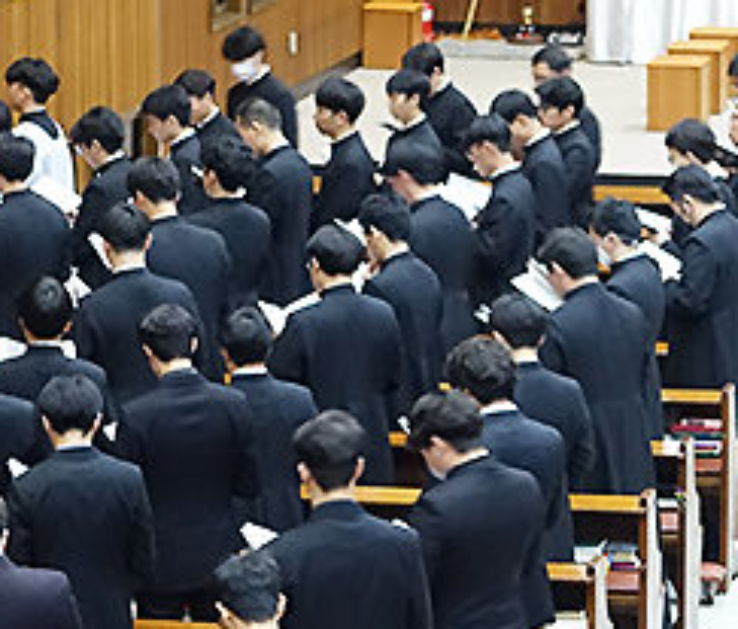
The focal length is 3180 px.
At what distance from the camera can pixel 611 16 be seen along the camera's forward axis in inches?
904

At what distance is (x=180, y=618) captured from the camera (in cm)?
1067

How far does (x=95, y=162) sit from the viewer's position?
44.0 ft

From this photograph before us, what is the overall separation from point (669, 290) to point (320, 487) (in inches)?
175

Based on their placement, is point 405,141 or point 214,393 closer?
point 214,393

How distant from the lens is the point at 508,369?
30.8 ft

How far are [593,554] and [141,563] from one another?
2432 millimetres

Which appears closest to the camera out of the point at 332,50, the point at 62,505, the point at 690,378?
the point at 62,505

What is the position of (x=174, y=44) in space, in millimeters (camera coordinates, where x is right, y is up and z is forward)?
(-1137, 1581, 18642)

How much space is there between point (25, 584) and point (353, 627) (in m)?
0.92

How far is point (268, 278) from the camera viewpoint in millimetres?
13380

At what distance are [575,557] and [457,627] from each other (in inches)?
77.6

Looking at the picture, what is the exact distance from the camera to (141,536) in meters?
9.05

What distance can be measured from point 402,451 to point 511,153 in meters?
2.17

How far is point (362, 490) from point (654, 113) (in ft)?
31.9

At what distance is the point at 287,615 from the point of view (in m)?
8.48

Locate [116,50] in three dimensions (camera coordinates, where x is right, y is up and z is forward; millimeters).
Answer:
(-1386, 1454, 17549)

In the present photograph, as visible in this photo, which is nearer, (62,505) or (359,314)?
(62,505)

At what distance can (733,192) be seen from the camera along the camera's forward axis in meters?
13.8

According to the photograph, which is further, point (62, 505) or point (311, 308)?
point (311, 308)

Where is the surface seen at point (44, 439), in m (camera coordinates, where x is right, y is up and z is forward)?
(-1.00, -0.38, 9.86)

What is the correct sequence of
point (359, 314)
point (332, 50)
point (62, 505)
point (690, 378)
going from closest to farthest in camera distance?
point (62, 505) → point (359, 314) → point (690, 378) → point (332, 50)

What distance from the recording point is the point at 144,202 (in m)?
12.0
